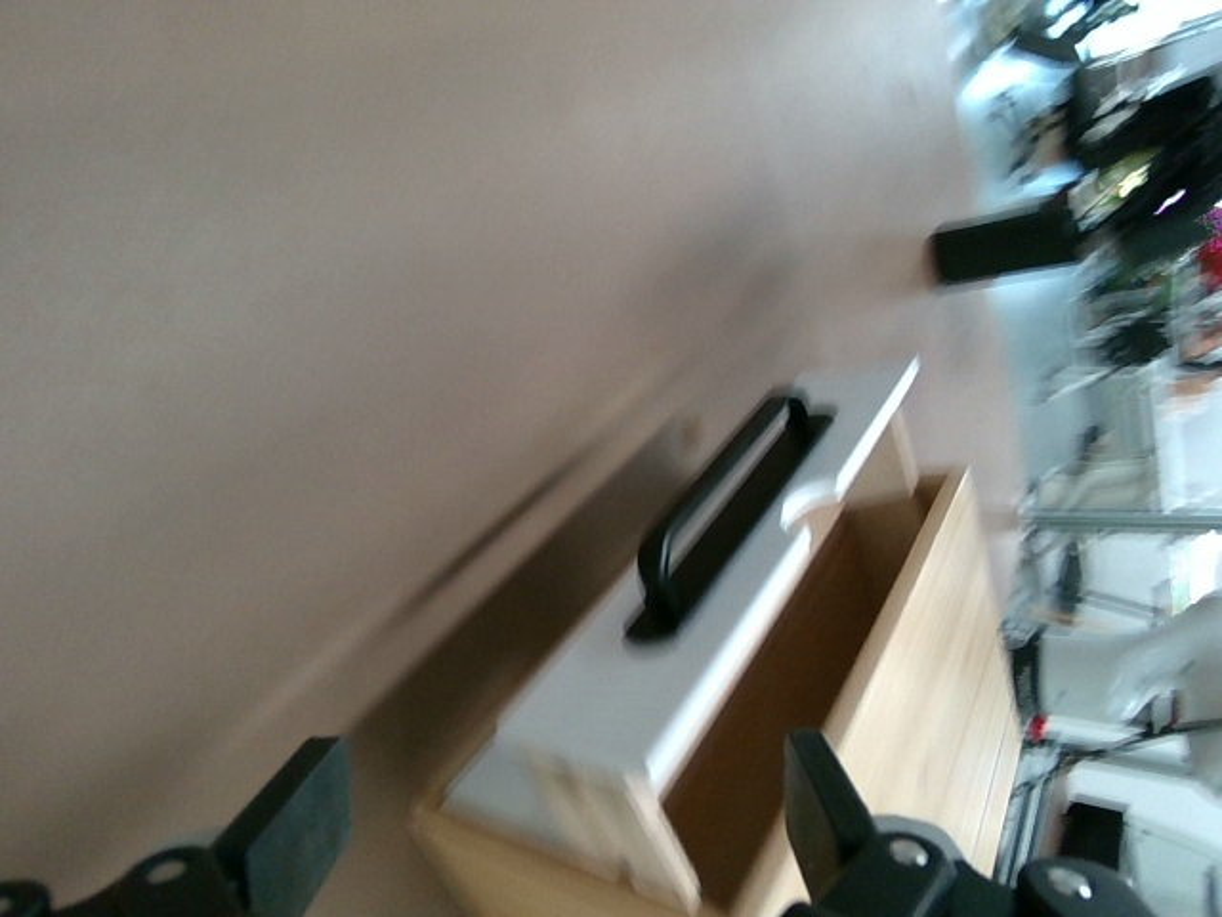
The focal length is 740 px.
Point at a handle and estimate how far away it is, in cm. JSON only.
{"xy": [676, 591], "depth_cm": 32.4}
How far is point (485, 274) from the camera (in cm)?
44.8
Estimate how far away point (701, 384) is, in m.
0.622
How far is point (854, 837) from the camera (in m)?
0.112
